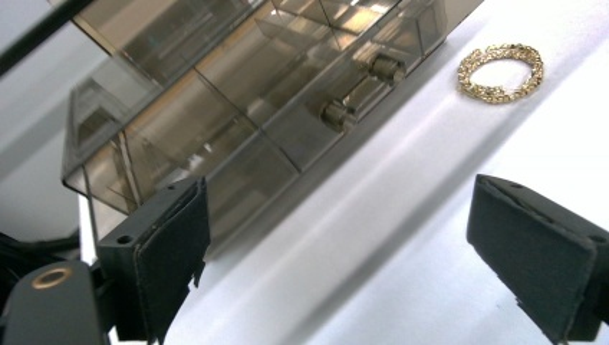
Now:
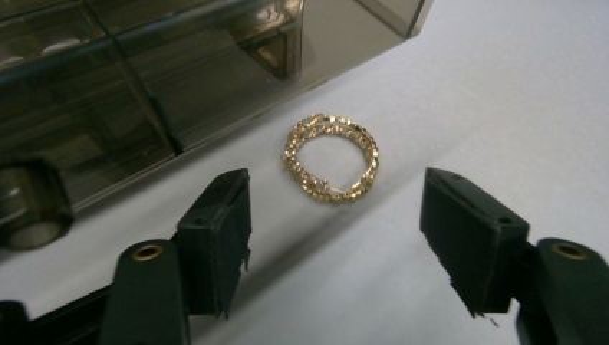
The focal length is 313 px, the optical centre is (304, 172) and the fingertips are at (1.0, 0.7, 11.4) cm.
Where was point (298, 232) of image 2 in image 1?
[490, 126]
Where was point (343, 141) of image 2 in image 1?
[504, 61]
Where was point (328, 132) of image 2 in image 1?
[488, 60]
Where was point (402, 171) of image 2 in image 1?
[569, 60]
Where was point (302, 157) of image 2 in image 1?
[475, 80]
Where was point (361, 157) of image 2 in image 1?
[524, 65]
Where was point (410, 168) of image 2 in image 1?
[576, 56]
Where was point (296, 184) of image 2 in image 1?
[476, 99]
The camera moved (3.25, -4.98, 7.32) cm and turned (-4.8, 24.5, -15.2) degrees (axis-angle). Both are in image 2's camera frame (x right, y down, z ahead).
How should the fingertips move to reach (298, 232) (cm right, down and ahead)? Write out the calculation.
Match in image 1: (490, 126)
Lens distortion: small
Without the rotation = (490, 126) rotated by (4.8, -24.5, 15.2) degrees = (348, 135)
Disparity in y = 135 - 232 = -97 px
Pixels from centre = 135 - 172 = -37 px
Depth = (focal length * move down - pixels from centre * move ahead) / disparity = (313 * (-4.98) - (-37) * 7.32) / (-97) = (-1558.74 - (-270.84)) / (-97) = -1287.9 / (-97) = 13.3 cm
Right of the camera = (x - centre x) * depth / focal length = (298 - 304) * 13.3 / 313 = -0.3 cm
Down from the camera = (y - centre y) * depth / focal length = (232 - 172) * 13.3 / 313 = 2.5 cm
Offset = (right, down, depth) - fingertips = (-0.3, 2.5, 13.3) - (1.0, 0.7, 11.4) = (-1.3, 1.8, 1.9) cm
Between the fingers? no
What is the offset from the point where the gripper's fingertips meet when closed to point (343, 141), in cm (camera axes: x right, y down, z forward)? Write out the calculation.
Match in image 1: (504, 61)
Lens distortion: small
Without the rotation = (504, 61) rotated by (4.8, -24.5, 15.2) degrees = (373, 85)
Disparity in y = 85 - 141 = -56 px
Pixels from centre = 85 - 172 = -87 px
Depth = (focal length * move down - pixels from centre * move ahead) / disparity = (313 * (-4.98) - (-87) * 7.32) / (-56) = (-1558.74 - (-636.84)) / (-56) = -921.9 / (-56) = 16.5 cm
Right of the camera = (x - centre x) * depth / focal length = (343 - 304) * 16.5 / 313 = 2.1 cm
Down from the camera = (y - centre y) * depth / focal length = (141 - 172) * 16.5 / 313 = -1.6 cm
Offset = (right, down, depth) - fingertips = (2.1, -1.6, 16.5) - (1.0, 0.7, 11.4) = (1.1, -2.3, 5.1) cm
Between the fingers? no
